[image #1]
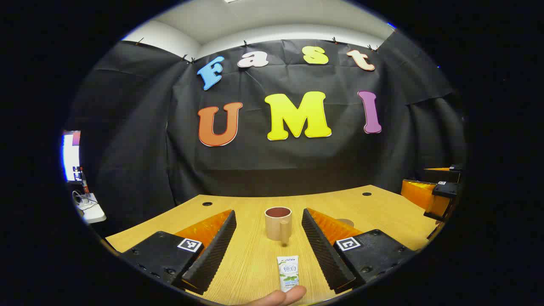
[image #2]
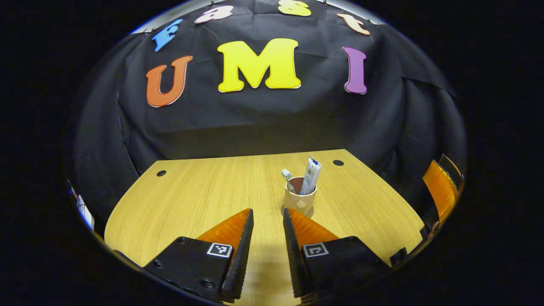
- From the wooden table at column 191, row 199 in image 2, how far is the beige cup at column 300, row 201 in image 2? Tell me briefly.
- About 36.3 centimetres apart.
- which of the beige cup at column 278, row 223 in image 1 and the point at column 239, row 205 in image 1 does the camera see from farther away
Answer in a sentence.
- That's the point at column 239, row 205 in image 1.
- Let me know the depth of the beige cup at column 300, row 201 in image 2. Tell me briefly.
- Approximately 28.1 centimetres.
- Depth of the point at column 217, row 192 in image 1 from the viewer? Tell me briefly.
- About 74.6 centimetres from the camera.
